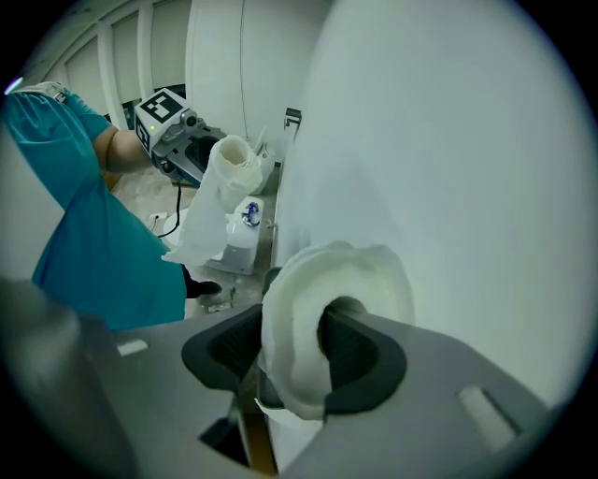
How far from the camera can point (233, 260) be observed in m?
1.319

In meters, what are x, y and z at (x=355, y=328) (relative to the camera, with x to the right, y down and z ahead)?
(0.030, 0.046, 0.061)

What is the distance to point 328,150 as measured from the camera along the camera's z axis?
10.41 inches

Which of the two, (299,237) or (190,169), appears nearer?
(190,169)

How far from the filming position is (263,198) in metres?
1.575

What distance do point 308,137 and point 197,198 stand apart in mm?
483

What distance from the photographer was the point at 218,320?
6.3cm

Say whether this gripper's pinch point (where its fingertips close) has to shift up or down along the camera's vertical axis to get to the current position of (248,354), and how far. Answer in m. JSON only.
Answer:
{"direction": "down", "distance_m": 0.021}

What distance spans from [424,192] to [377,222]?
0.163ft

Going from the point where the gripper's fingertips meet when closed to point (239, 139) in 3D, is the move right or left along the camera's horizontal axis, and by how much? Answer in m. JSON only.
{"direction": "left", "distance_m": 0.063}

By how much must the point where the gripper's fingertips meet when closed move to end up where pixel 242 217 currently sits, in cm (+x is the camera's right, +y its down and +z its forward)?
(-56.4, -26.5, 133.3)

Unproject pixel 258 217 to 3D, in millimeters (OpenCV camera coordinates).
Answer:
(-405, -214, 1473)

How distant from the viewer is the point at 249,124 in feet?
4.620

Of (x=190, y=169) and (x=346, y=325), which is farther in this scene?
(x=190, y=169)

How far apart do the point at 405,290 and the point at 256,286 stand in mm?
1378

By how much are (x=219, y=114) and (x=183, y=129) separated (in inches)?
72.00

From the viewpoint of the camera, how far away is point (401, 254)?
0.092m

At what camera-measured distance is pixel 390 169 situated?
0.110 meters

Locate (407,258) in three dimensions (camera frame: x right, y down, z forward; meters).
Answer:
(0.082, 0.016, 0.088)

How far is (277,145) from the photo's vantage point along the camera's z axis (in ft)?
5.071

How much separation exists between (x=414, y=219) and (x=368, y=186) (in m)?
0.069

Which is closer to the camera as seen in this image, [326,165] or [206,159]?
[206,159]

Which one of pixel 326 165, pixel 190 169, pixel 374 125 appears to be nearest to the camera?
pixel 374 125

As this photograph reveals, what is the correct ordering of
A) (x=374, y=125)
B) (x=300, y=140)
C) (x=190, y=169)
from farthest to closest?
(x=300, y=140) > (x=190, y=169) > (x=374, y=125)

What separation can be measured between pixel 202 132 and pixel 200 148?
0.092 feet

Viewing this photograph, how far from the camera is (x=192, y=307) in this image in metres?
1.141

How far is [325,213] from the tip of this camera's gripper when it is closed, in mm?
174
